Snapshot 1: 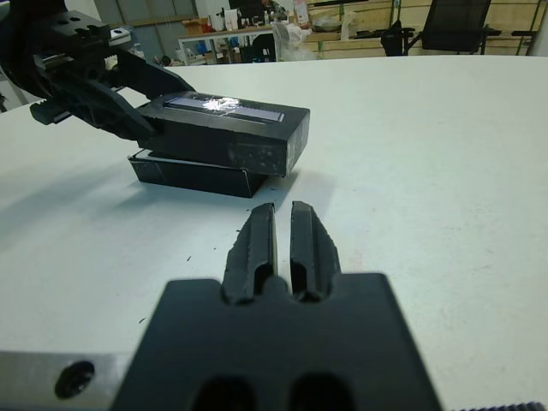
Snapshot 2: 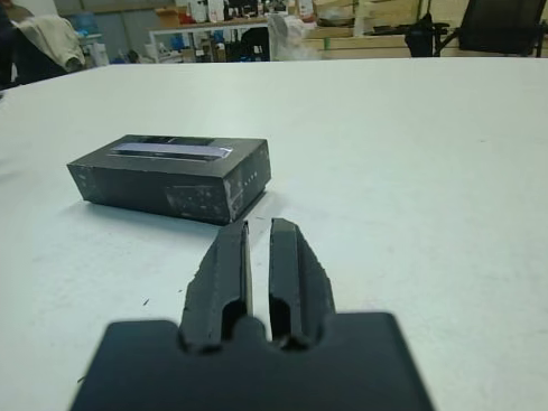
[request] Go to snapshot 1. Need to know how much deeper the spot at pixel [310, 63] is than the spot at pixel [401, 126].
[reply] 14.3 inches.
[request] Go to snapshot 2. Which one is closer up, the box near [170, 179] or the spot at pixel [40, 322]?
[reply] I'd say the spot at pixel [40, 322].
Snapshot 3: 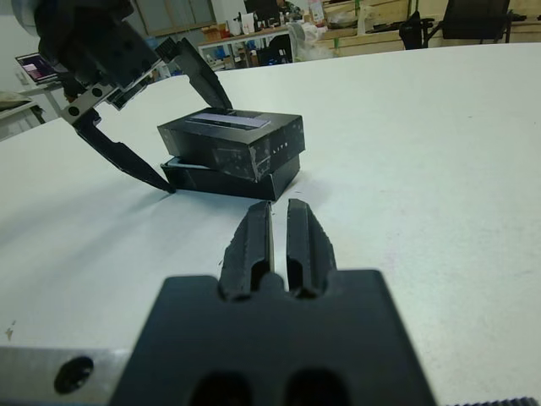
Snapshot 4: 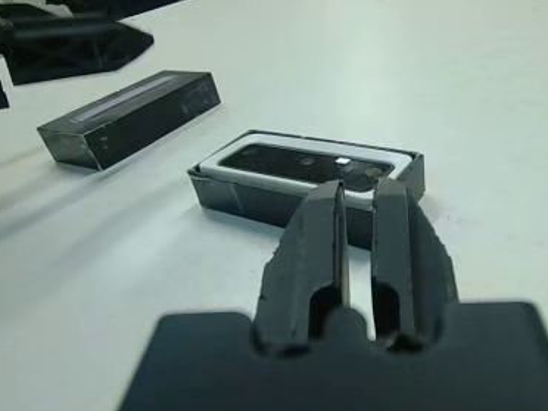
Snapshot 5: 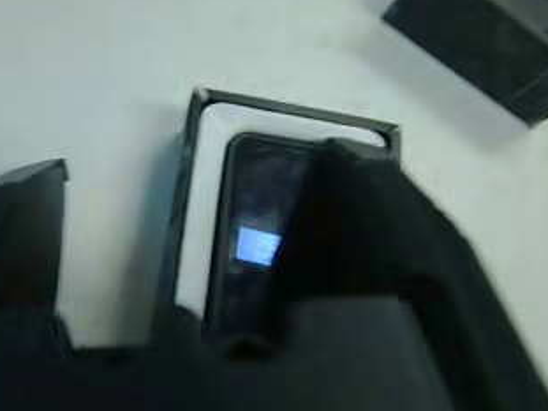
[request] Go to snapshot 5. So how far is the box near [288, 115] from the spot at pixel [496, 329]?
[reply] Best guess: 2.5 inches.
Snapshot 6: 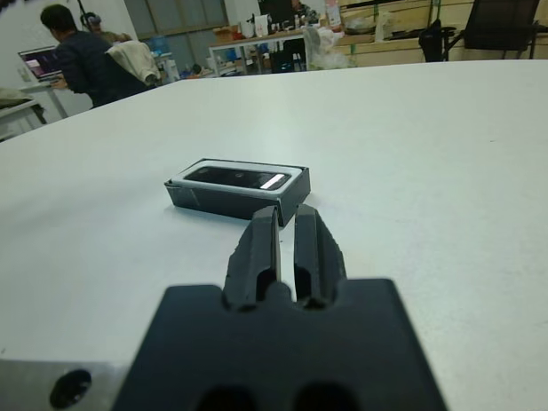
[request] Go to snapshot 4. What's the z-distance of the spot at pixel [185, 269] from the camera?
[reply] The camera is 7.9 inches from the spot at pixel [185, 269].
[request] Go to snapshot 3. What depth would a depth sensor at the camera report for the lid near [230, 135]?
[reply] 6.6 inches.
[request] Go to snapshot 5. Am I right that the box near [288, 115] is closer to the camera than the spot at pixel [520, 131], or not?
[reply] Yes
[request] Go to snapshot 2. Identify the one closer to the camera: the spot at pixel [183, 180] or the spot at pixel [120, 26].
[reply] That's the spot at pixel [183, 180].
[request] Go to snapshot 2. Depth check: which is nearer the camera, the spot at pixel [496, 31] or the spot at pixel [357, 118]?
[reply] Looks like the spot at pixel [357, 118].
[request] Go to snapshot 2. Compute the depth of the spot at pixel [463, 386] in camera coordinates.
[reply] The depth is 3.7 inches.
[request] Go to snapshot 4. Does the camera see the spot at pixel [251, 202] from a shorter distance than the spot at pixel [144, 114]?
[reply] Yes
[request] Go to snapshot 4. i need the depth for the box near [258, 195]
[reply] Roughly 8.1 inches.
